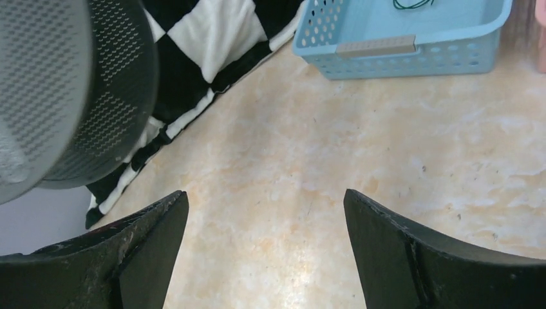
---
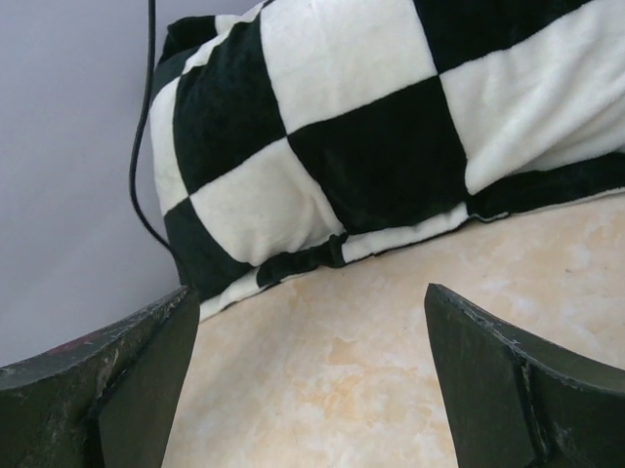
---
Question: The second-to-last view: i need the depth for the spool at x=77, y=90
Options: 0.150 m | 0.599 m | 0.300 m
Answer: 0.150 m

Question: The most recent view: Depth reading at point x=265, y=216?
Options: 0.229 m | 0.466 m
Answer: 0.466 m

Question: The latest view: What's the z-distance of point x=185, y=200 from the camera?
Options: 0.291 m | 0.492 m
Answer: 0.492 m

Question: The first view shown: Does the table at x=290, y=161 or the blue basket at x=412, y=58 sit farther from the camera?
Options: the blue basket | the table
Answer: the table

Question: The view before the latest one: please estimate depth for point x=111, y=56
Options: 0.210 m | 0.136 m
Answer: 0.210 m

